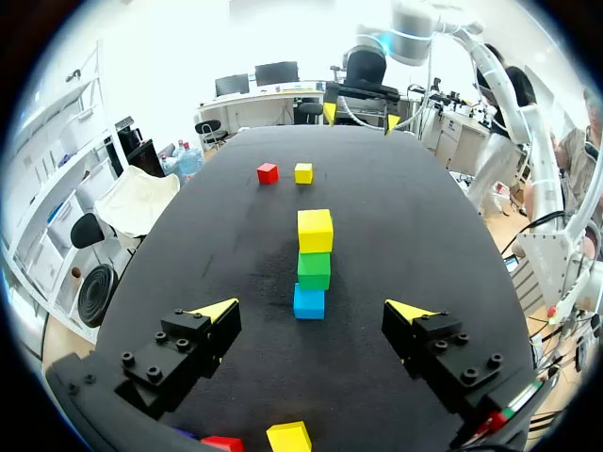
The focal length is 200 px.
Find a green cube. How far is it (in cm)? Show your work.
Pixel: (313, 266)
Endpoints: (314, 253), (314, 289)
Apparent span = 289 − 253 = 36 px
Real span ≈ 3.6 cm
Depth = focal length × real span ÷ apparent span = 200 × 3.6 ÷ 36 = 20.0 cm
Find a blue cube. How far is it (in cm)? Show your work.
Pixel: (308, 301)
Endpoints: (294, 301), (324, 301)
Apparent span = 324 − 294 = 30 px
Real span ≈ 3.0 cm
Depth = focal length × real span ÷ apparent span = 200 × 3.0 ÷ 30 = 20.0 cm
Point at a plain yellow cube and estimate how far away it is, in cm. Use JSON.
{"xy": [302, 169], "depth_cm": 37.0}
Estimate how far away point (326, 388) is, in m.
0.149
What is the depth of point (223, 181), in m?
0.413
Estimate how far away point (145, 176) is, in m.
1.028
